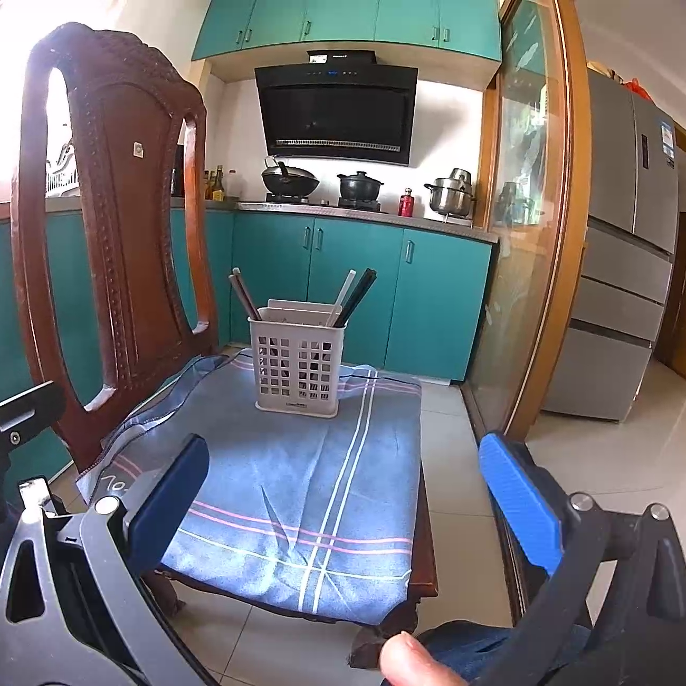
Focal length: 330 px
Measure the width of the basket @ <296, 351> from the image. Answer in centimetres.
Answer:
About 13.6 centimetres.
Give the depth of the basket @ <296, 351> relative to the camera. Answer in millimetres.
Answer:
It's roughly 486 millimetres from the lens.
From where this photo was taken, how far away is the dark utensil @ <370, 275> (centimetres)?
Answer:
Depth: 41.0 centimetres.
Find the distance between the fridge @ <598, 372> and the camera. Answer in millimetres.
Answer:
Roughly 1307 millimetres from the viewpoint.
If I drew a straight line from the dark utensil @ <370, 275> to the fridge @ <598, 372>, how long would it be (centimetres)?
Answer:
Just about 158.4 centimetres.
